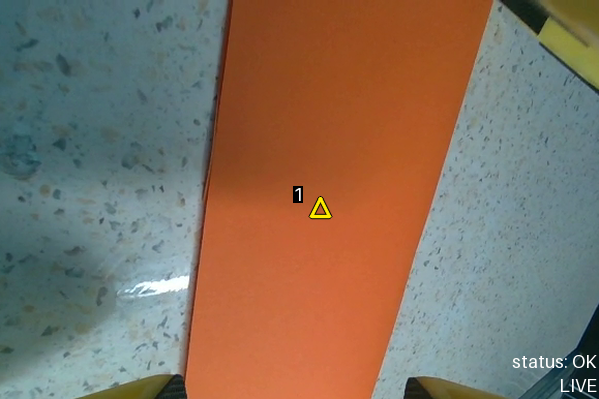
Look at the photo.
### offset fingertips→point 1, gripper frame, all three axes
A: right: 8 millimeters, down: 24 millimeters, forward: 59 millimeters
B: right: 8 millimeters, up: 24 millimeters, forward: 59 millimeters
B

